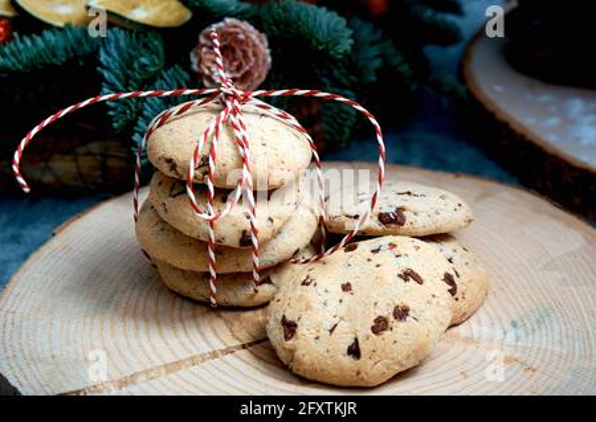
[request] What would you say the width of the pine cone is? Roughly is fine.
[reply] Around 3 cm.
[request] What would you say the width of the round cookie at <362, 312> is? Roughly is fine.
[reply] Around 7 cm.
[request] What would you say the width of the twine bow is? Roughly is fine.
[reply] Around 13 cm.
[request] Find the depth of the pine cone. Roughly is fine.
[reply] Around 54 cm.
[request] How far does the round cookie at <362, 312> lie from the point of view of this shot? Roughly is fine.
[reply] Around 43 cm.
[request] In this picture, how far from the camera is the twine bow? Roughly is fine.
[reply] Around 44 cm.
